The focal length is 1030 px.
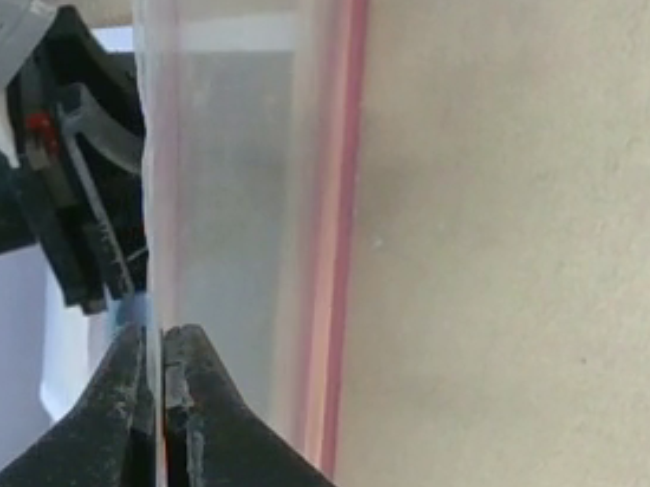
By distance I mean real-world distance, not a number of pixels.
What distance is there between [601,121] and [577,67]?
1.8 cm

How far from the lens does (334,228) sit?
42.1 centimetres

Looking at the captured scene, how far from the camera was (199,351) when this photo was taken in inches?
5.01

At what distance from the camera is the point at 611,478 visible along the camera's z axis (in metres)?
0.29

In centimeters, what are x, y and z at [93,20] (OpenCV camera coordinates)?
(-16.6, -15.9, 71.6)

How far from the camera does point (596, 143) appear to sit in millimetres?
299

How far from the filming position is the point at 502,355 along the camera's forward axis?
0.33 metres

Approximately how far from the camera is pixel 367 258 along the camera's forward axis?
40.1 centimetres

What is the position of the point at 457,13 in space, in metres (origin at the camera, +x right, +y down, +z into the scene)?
(0.042, -0.077, 0.353)

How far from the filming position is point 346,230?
1.360 feet

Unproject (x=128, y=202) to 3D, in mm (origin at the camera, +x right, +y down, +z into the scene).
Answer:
(-76, -16, 385)

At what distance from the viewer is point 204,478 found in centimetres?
8.8

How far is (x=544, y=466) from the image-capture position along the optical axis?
1.034 feet
